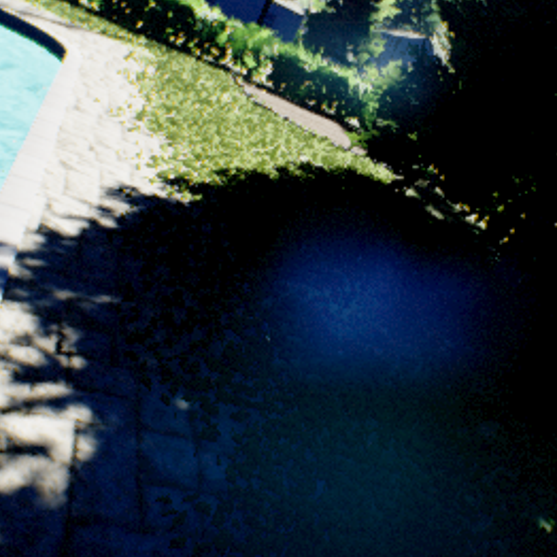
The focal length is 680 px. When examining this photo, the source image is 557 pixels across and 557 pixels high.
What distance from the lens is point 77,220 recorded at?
23.9 ft

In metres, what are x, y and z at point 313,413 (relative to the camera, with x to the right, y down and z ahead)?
(0.31, 1.04, 5.67)

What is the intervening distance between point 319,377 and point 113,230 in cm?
270

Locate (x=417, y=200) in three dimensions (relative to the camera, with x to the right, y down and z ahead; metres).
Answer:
(3.69, -2.07, 17.50)

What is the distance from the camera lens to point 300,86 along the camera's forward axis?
1027 inches

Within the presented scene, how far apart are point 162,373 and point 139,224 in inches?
110

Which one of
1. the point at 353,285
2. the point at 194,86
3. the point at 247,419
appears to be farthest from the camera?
the point at 194,86

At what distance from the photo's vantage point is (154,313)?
621 cm

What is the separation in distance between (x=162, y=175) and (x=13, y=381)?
18.5 ft

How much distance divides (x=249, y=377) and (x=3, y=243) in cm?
237

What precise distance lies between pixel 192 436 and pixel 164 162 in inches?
251

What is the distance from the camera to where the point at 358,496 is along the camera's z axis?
198 inches

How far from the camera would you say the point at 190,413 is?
514 centimetres

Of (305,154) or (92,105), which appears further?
(305,154)

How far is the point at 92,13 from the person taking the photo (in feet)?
72.3

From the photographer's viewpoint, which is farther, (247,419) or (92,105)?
(92,105)

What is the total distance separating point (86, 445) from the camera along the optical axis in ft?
14.6

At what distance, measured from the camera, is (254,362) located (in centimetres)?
617

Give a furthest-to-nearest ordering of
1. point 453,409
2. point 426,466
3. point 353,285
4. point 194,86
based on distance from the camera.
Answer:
point 194,86 > point 353,285 > point 453,409 > point 426,466

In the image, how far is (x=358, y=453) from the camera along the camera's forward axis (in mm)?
5449

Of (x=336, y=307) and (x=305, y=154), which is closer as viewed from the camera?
(x=336, y=307)

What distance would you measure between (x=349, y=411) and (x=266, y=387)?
2.48 feet

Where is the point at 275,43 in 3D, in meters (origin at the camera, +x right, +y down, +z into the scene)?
(-0.11, -9.10, 25.44)
